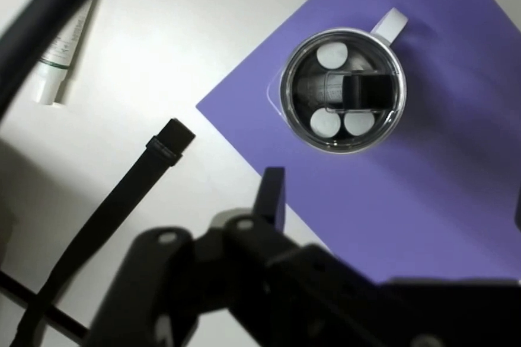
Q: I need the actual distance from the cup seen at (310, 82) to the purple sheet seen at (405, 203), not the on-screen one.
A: Around 6.8 inches
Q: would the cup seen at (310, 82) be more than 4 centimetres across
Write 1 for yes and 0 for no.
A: 1
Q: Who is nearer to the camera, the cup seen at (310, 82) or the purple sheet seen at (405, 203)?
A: The cup
